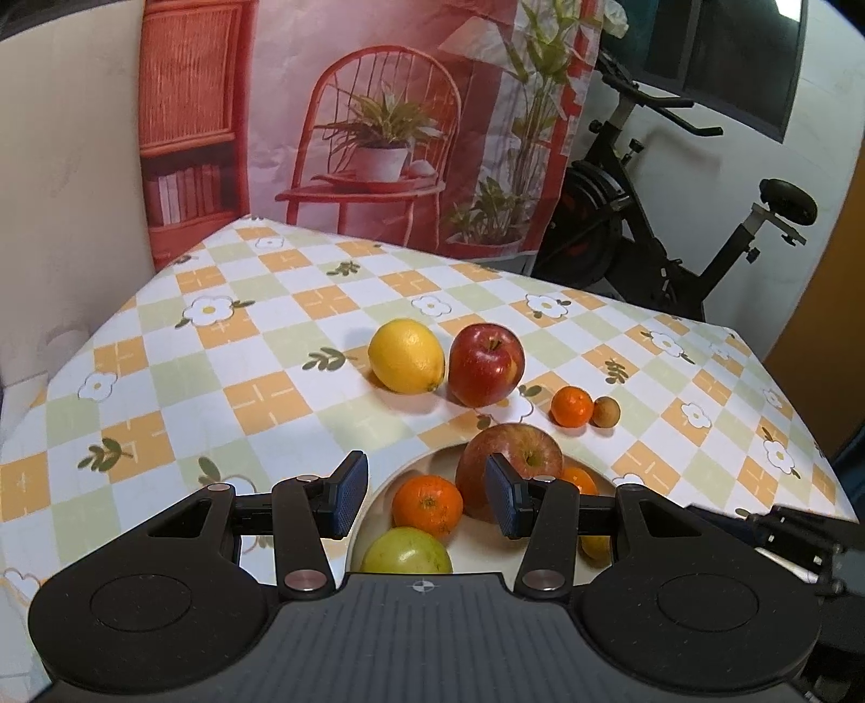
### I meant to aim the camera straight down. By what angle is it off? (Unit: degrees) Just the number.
53

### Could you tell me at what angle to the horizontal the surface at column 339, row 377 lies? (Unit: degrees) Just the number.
0

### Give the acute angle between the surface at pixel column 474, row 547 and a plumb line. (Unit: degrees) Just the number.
85

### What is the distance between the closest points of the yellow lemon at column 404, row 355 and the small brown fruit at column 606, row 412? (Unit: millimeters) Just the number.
137

